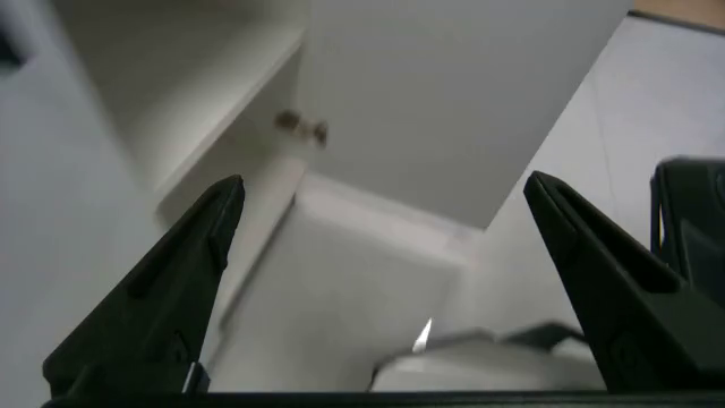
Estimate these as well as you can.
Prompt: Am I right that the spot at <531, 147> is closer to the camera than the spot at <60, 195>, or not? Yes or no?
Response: no

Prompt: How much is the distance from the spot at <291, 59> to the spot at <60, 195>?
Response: 43.9cm

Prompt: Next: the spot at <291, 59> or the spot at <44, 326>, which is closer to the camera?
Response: the spot at <44, 326>

